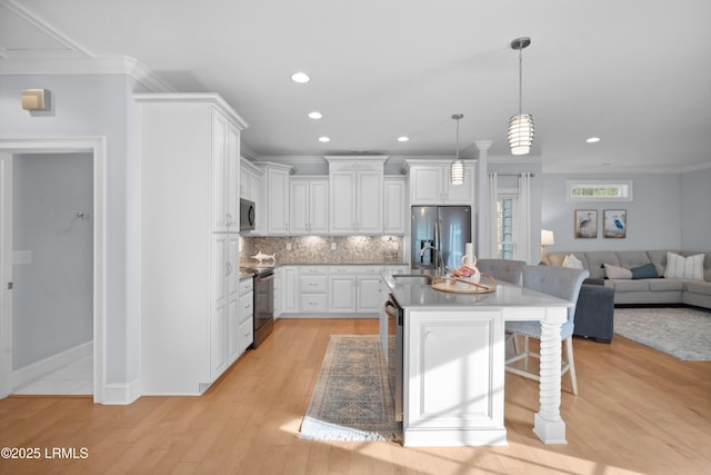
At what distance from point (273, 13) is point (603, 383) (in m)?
3.90

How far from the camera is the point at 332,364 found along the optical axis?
3555mm

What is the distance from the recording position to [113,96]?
2760 mm

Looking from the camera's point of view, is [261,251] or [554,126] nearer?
[554,126]

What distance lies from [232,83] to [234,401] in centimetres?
272

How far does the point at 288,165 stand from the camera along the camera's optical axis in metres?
5.76

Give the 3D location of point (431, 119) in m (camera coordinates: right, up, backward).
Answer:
(0.90, 1.39, -4.13)

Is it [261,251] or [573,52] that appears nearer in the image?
[573,52]

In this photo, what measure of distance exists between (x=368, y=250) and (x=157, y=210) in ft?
12.1

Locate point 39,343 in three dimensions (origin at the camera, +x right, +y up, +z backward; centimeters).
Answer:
(-297, -99, -328)

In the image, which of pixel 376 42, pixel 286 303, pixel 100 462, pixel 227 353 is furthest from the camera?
pixel 286 303

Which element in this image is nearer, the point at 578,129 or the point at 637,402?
the point at 637,402

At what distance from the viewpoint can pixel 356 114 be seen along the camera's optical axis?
3947 mm

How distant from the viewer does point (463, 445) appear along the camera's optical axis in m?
2.17

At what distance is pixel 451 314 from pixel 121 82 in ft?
9.91

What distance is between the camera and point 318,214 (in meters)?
5.69

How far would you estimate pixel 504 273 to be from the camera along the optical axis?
3.82 m

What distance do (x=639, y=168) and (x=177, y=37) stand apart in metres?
8.45

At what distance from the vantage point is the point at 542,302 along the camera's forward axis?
2191 mm

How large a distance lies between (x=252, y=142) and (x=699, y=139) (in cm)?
653

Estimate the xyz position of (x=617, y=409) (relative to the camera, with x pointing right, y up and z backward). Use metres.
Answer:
(1.96, -1.29, -2.62)

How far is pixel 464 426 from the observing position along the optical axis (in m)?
2.18

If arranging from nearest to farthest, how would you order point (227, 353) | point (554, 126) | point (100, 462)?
point (100, 462) → point (227, 353) → point (554, 126)
